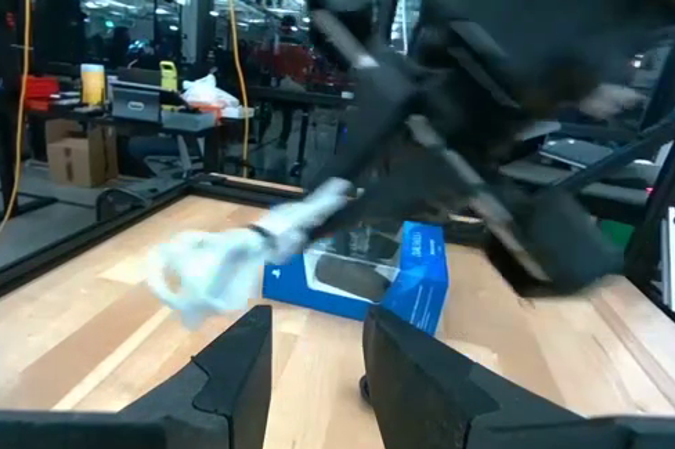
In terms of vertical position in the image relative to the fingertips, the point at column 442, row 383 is further down.
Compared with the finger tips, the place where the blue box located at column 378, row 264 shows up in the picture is higher.
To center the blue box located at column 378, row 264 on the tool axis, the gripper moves 93 millimetres to the right and 109 millimetres down.
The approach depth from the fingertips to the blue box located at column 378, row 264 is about 322 millimetres.
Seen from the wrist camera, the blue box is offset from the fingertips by 93 millimetres to the right.
